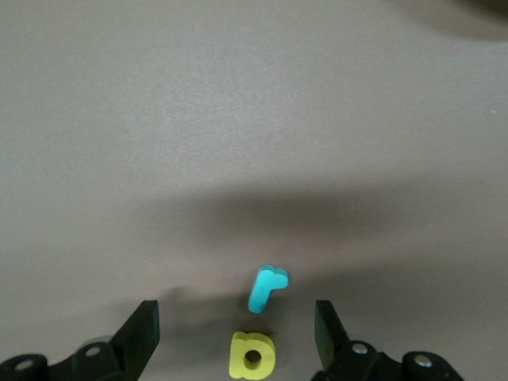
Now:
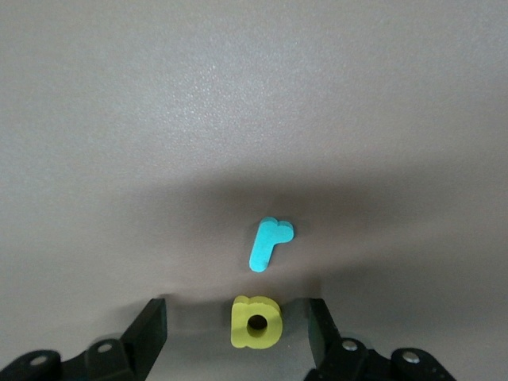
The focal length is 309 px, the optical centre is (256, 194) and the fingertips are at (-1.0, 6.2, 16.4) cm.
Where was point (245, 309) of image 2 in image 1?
[242, 345]
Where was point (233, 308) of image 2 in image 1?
[232, 342]
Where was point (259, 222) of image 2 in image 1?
[258, 269]
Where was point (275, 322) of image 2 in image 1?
[268, 357]
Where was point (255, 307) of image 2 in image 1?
[251, 343]
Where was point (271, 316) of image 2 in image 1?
[265, 351]
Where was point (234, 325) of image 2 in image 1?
[232, 358]
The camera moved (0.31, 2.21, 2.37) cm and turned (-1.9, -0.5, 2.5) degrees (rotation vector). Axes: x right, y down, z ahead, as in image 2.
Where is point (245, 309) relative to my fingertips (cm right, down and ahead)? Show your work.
Same point in image 1: (242, 345)
Lens distortion: small
Corrected for the turn = (242, 345) rotated by (1.9, 0.5, -2.5) degrees = (251, 333)
Shift in y = 333 − 309 = 24 px
Pixels from centre = 333 − 194 = 139 px
Depth = (focal length × move down − pixels from centre × move ahead) / shift = (309 × 2.21 − 139 × 2.37) / 24 = (682.89 − 329.43) / 24 = 353.46 / 24 = 14.7 cm
Right of the camera = (x − centre x) × depth / focal length = (245 − 256) × 14.7 / 309 = -0.5 cm
Down from the camera = (y − centre y) × depth / focal length = (309 − 194) × 14.7 / 309 = 5.5 cm
Offset = (right, down, depth) − fingertips = (-0.5, 5.5, 14.7) − (-1.0, 6.2, 16.4) = (0.5, -0.7, -1.7) cm
Between the fingers? yes
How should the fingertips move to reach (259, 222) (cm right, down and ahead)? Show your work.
Same point in image 1: (258, 269)
Lens distortion: small
Corrected for the turn = (258, 269) rotated by (1.9, 0.5, -2.5) degrees = (264, 258)
Shift in y = 258 − 222 = 36 px
Pixels from centre = 258 − 194 = 64 px
Depth = (focal length × move down − pixels from centre × move ahead) / shift = (309 × 2.21 − 64 × 2.37) / 36 = (682.89 − 151.68) / 36 = 531.21 / 36 = 14.8 cm
Right of the camera = (x − centre x) × depth / focal length = (259 − 256) × 14.8 / 309 = 0.1 cm
Down from the camera = (y − centre y) × depth / focal length = (222 − 194) × 14.8 / 309 = 1.3 cm
Offset = (right, down, depth) − fingertips = (0.1, 1.3, 14.8) − (-1.0, 6.2, 16.4) = (1.1, -4.9, -1.6) cm
Between the fingers? no
